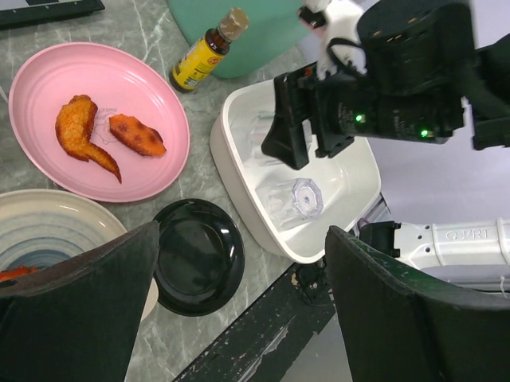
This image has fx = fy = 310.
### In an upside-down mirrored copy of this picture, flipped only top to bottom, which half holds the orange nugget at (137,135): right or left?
left

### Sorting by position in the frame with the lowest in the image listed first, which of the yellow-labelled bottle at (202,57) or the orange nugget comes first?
the orange nugget

